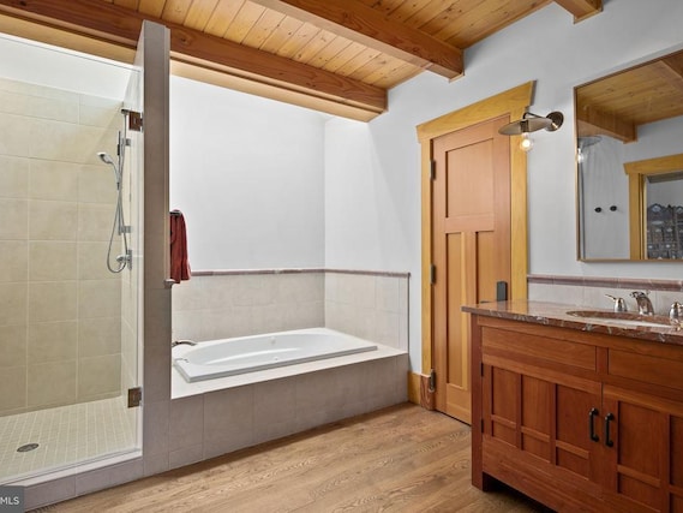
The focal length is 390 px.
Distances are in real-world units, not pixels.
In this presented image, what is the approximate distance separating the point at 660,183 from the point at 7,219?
368cm

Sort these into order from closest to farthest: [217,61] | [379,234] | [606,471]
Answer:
[606,471] → [217,61] → [379,234]

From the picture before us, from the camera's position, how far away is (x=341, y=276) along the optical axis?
374cm

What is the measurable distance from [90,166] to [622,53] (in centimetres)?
326

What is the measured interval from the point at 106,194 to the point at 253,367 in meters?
1.65

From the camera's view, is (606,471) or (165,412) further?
(165,412)

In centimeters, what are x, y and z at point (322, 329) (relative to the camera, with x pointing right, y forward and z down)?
(-19, 373, 70)

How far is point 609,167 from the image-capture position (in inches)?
78.1

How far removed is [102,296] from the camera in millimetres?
2770

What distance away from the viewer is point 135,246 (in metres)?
2.16

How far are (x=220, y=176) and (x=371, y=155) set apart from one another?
4.38 feet

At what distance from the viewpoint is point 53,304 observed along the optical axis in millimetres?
2616

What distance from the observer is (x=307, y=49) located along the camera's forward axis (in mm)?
2652

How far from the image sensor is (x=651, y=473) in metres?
1.38

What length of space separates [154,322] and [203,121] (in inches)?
77.8

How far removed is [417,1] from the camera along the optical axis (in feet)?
7.23

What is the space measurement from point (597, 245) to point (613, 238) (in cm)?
8

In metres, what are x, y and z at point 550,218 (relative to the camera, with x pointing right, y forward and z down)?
(1.15, 2.21, -0.21)

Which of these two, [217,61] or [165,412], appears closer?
[165,412]

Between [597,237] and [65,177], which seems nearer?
[597,237]

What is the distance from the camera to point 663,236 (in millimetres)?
1806

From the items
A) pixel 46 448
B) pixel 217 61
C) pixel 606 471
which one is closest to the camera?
pixel 606 471

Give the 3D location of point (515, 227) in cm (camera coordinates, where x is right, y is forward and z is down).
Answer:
(103, 237, -17)
